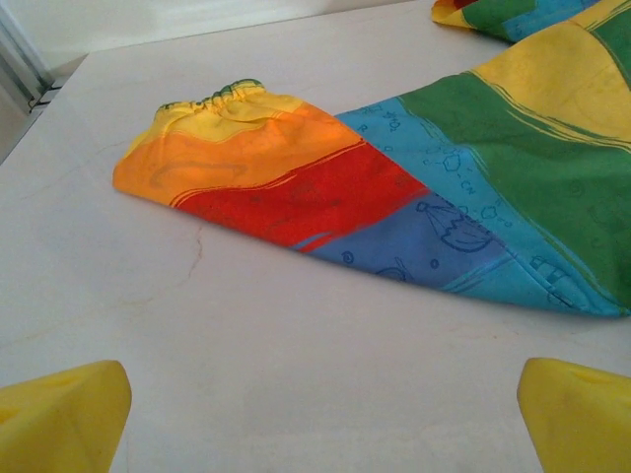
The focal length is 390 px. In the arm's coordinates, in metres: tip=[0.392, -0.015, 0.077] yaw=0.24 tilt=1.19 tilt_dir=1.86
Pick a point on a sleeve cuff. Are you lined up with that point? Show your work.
Sleeve cuff: pixel (211, 107)
Going straight down, the gripper lands at: (343, 447)
Gap right in the image: about -0.080 m
Gap up in the image: about 0.209 m
Image right, in the arm's axes = (cos(yaw), sin(yaw)) = (cos(0.24), sin(0.24)) = (0.971, 0.238)
Image up, in the arm's axes = (-sin(yaw), cos(yaw)) = (-0.238, 0.971)
Move = gap right * image right + gap up * image up = -0.080 * (0.971, 0.238) + 0.209 * (-0.238, 0.971) = (-0.127, 0.184) m
New position = tip + move = (0.392, -0.015) + (-0.127, 0.184) = (0.265, 0.169) m
Length of the move = sqrt((-0.127)^2 + 0.184^2) = 0.224 m
Lined up (within 0.02 m)? 0.224 >= 0.02, so no
